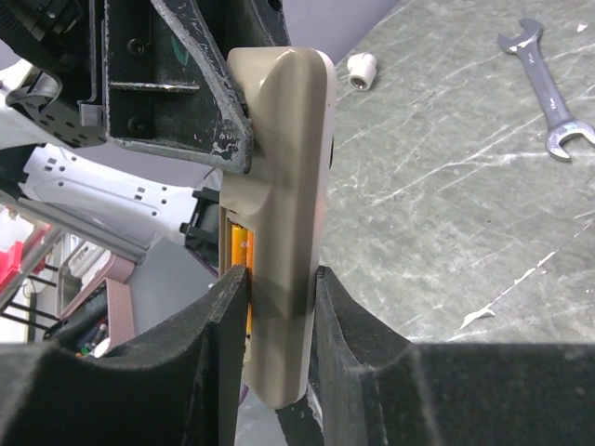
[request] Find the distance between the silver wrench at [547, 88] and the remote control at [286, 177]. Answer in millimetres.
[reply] about 453 mm
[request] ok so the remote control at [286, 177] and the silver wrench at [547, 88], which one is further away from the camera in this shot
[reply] the silver wrench
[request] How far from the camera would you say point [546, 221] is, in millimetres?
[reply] about 390 mm
